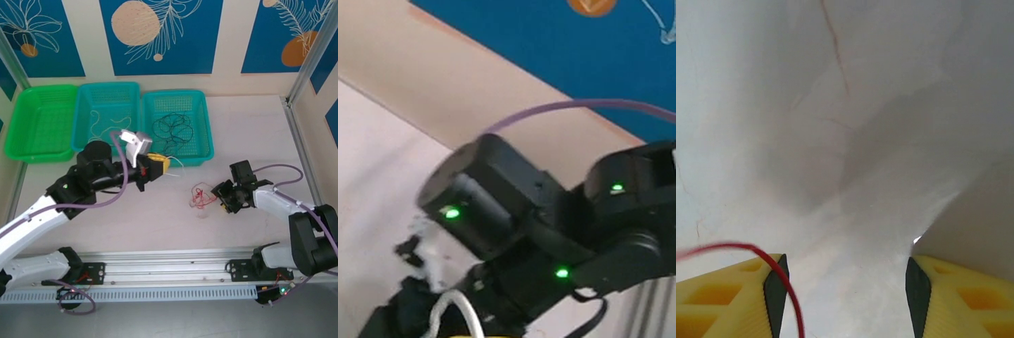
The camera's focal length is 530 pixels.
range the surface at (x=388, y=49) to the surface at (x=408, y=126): 137 millimetres.
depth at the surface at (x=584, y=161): 746 millimetres.
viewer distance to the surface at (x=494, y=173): 325 millimetres.
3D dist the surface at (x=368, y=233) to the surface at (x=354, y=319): 109 millimetres.
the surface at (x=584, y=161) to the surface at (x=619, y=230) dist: 432 millimetres.
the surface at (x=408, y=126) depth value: 735 millimetres.
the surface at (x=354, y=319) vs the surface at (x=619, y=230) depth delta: 159 millimetres.
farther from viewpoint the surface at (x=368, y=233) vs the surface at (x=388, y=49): The surface at (x=388, y=49).
